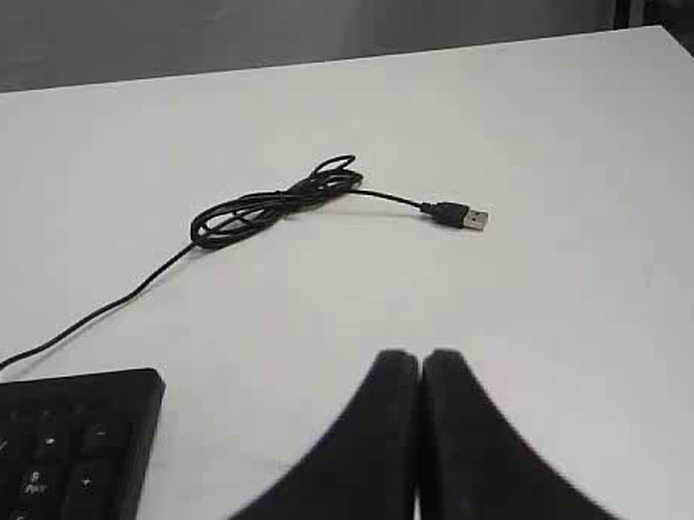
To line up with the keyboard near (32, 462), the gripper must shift left.
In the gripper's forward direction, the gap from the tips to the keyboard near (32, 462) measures 15.4 centimetres.
